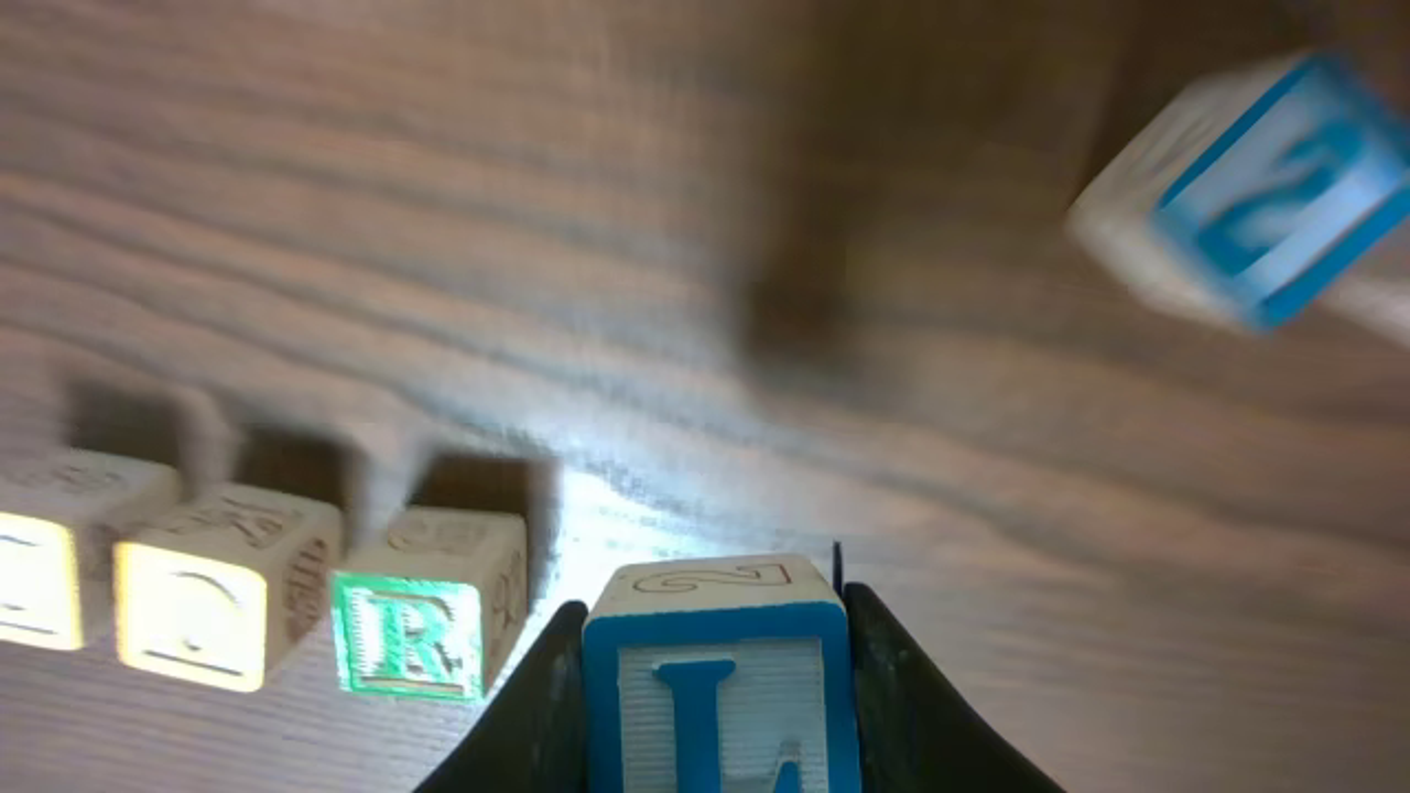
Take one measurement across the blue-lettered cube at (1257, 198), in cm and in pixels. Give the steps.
Physical size ≈ 4.1 cm
Edges: (1167, 108), (1336, 278)
Size in the image = sqrt((1336 - 1167)^2 + (278 - 108)^2) = 240 px
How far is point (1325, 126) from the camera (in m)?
0.10
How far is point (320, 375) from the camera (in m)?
0.16
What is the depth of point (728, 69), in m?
0.14
